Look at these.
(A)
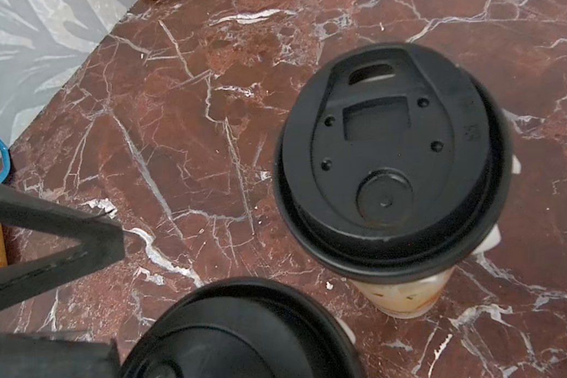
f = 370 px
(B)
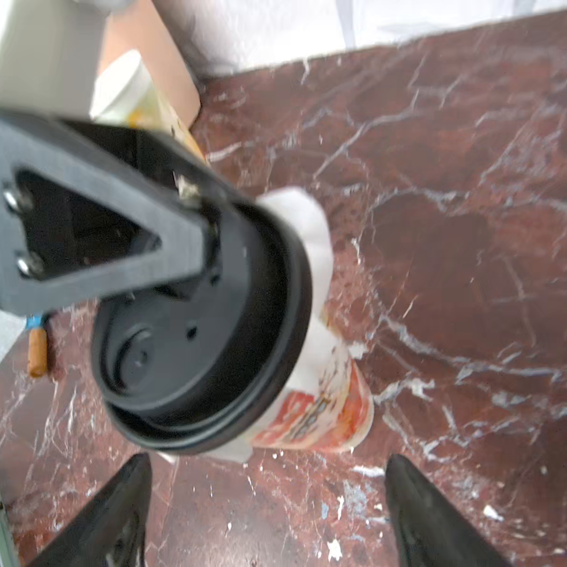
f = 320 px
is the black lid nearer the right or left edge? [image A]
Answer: Right
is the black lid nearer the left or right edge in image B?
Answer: Left
